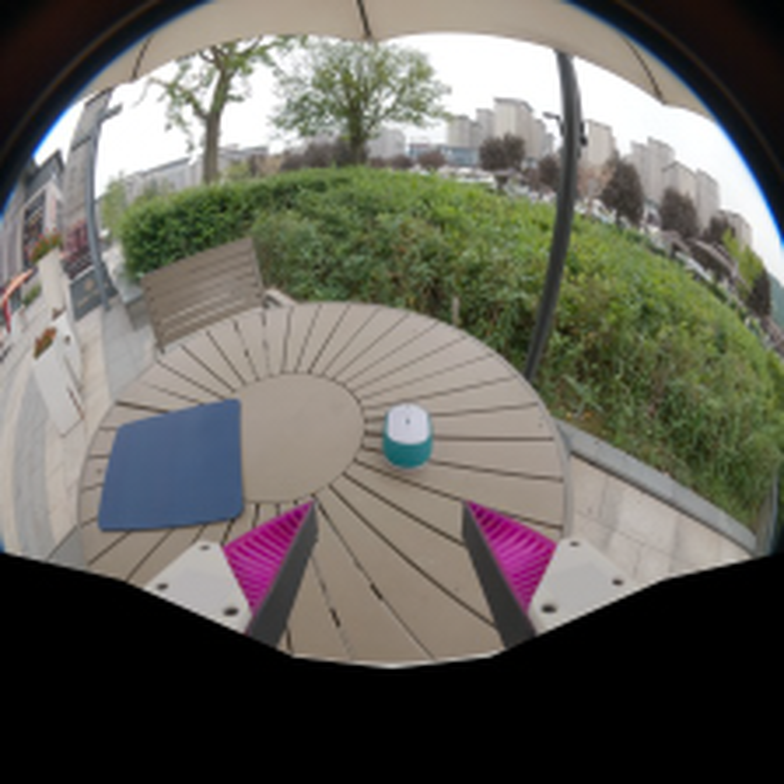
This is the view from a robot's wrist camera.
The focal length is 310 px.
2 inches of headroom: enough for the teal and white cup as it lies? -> Yes.
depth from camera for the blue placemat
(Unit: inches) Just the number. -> 12.5
